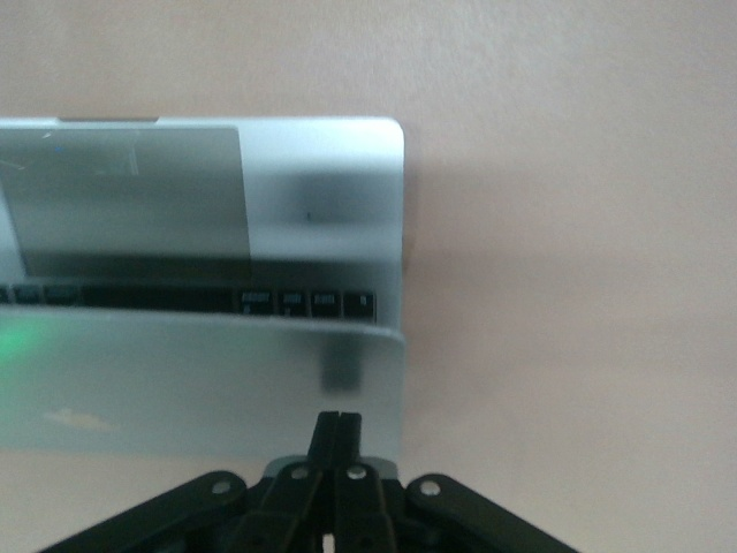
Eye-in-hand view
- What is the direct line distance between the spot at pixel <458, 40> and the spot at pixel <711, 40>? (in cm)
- The distance is about 11.9 centimetres.
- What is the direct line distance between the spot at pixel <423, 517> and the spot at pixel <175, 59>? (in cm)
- The distance is about 23.4 centimetres.
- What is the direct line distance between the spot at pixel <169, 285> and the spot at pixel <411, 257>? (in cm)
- The distance is about 13.9 centimetres.
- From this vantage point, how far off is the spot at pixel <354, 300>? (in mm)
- The camera is 252 millimetres from the spot at pixel <354, 300>.
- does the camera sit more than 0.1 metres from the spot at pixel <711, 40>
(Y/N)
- Y
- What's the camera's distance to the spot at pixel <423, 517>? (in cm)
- I'd say 10.4 centimetres.
